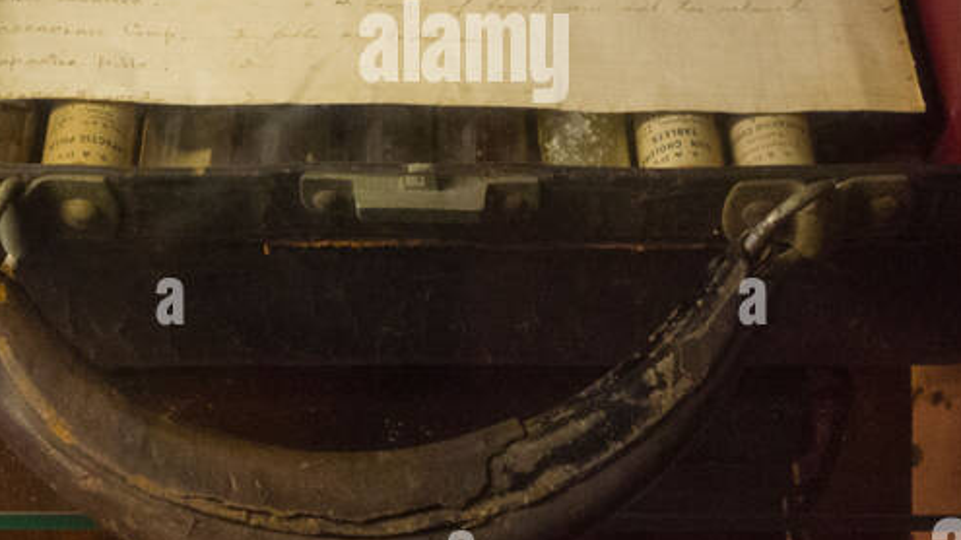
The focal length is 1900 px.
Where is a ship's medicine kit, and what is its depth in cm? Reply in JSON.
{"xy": [435, 22], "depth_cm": 38.2}
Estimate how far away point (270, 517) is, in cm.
29.5
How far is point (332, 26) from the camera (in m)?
0.381
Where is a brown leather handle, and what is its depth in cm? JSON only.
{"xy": [340, 496], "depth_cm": 29.4}
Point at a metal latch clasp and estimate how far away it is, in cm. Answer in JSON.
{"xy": [420, 195], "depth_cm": 31.5}
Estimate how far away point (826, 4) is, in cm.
38.9
